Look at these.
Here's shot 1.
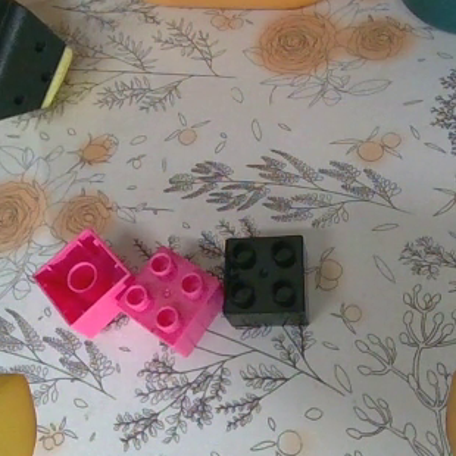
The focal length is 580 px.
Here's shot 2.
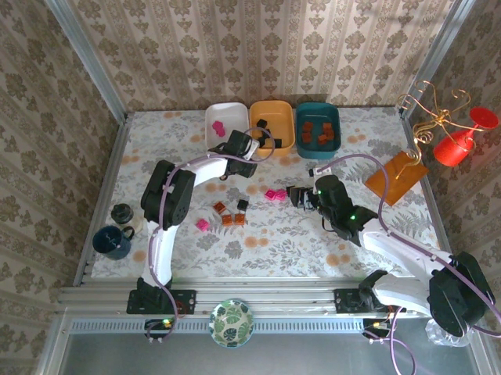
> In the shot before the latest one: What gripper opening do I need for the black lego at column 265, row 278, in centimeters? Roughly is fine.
3
